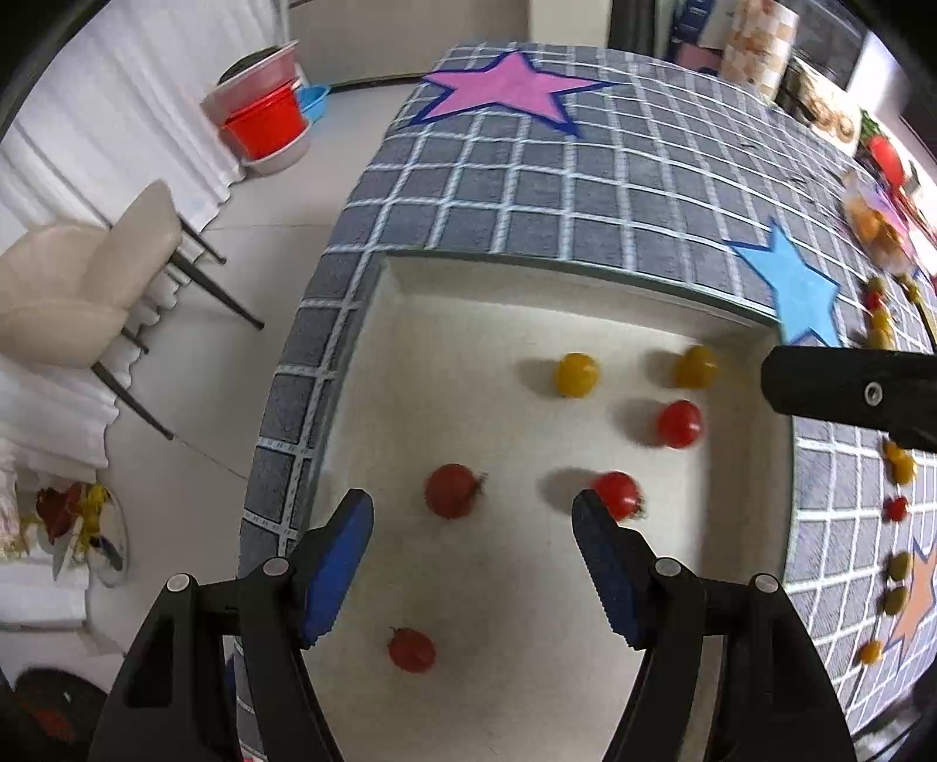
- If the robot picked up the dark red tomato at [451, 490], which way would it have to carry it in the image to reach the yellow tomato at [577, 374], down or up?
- Up.
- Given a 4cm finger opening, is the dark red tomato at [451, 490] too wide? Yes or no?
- No.
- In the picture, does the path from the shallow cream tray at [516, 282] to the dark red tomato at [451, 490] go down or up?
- Down.
